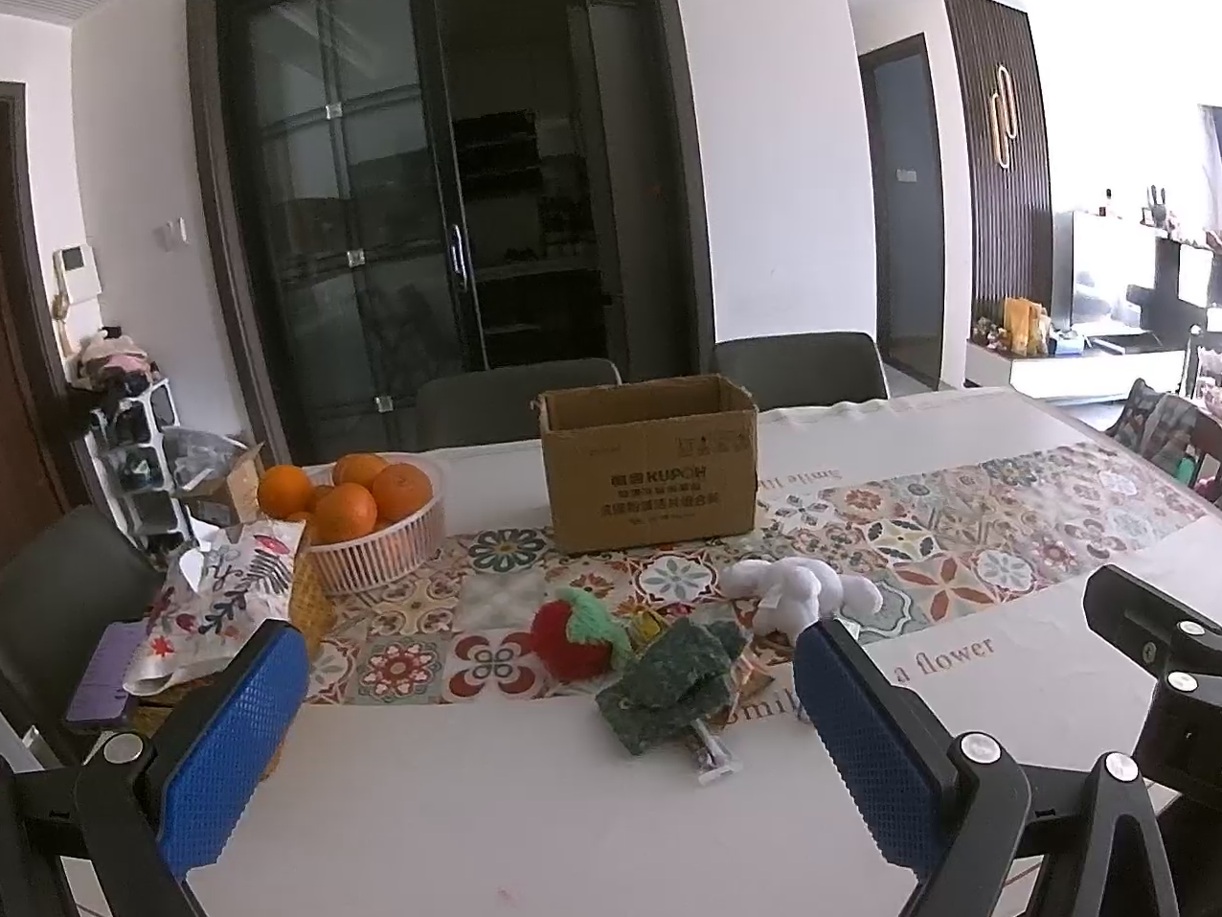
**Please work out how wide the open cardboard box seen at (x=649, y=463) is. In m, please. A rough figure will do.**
0.23 m

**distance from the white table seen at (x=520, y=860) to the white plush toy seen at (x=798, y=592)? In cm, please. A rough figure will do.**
31 cm

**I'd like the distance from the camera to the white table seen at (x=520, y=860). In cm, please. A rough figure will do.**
32 cm

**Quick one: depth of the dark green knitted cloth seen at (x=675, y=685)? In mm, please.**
399 mm

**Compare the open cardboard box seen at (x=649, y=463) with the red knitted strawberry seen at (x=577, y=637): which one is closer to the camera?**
the red knitted strawberry

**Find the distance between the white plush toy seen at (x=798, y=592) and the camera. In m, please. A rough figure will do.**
0.46 m

